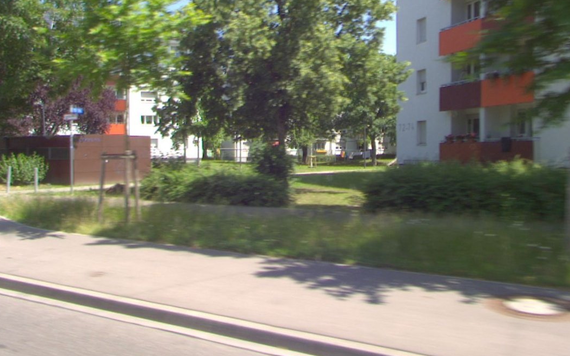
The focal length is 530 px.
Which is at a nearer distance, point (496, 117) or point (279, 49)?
point (279, 49)

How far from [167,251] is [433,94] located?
22.5 metres

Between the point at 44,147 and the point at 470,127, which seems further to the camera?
the point at 470,127

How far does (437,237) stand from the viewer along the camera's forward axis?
22.7ft

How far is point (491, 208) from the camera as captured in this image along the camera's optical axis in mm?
10551

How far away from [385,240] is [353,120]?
186ft

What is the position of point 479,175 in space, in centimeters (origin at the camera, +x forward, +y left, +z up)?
(1084, -395, 6)

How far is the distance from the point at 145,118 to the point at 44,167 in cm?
4039

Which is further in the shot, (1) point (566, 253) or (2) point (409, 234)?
(2) point (409, 234)

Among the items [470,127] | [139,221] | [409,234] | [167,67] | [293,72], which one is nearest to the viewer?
[409,234]

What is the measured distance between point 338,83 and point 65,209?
24.7 feet

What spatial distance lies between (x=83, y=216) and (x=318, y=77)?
761 centimetres

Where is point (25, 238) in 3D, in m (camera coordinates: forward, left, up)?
(8.79, 4.33, -0.96)

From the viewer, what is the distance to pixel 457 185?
426 inches

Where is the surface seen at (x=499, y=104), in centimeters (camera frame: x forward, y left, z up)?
(2262, -912, 301)

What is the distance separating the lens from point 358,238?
7330 mm

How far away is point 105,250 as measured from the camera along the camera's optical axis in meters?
7.69

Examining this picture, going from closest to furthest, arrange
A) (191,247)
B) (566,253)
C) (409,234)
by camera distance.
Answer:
(566,253), (409,234), (191,247)

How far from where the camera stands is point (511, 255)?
6192 millimetres

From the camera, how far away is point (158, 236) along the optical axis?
855 centimetres

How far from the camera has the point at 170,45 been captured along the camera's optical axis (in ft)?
31.2

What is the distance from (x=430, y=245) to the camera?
6791mm

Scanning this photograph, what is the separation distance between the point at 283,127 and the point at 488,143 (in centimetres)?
1020
